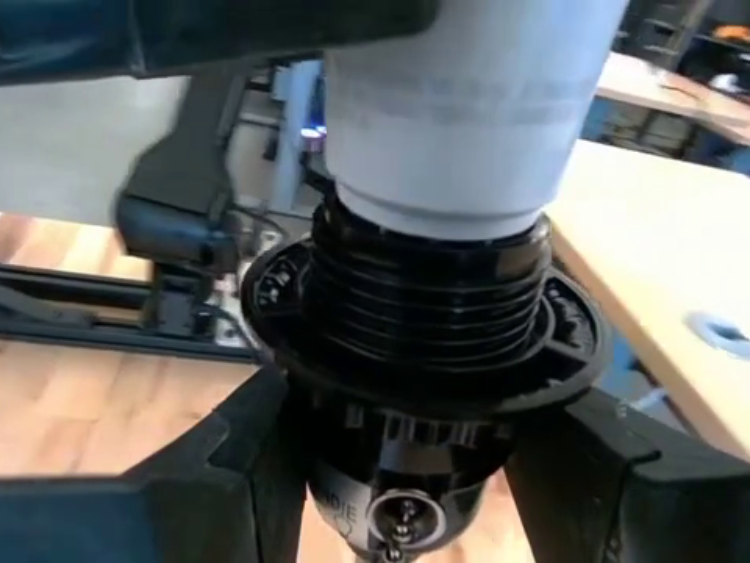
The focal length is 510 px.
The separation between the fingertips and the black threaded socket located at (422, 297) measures 40 mm.
